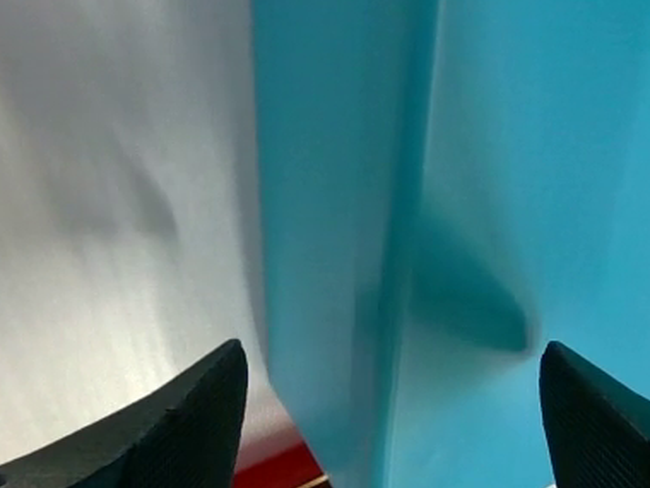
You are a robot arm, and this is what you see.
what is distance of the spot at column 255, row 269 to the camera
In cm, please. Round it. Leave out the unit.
18
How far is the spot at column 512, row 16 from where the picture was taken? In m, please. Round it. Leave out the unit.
0.10
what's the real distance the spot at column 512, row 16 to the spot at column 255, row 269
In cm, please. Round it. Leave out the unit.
11
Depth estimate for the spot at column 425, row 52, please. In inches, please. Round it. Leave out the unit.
4
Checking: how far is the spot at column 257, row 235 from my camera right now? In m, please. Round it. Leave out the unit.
0.18
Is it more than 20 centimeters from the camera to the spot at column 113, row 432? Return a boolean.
False
